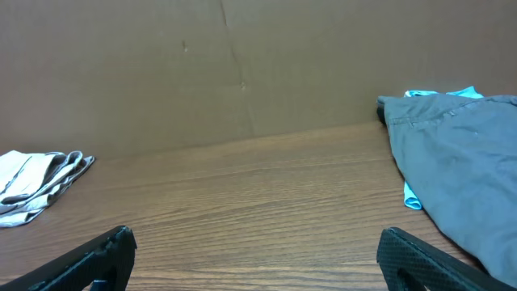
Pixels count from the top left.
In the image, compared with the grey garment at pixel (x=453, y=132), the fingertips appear lower.
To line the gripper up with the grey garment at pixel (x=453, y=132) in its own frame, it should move 30.0 cm right and 7.8 cm down.
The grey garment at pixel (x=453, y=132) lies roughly 43.1 cm from the fingertips.
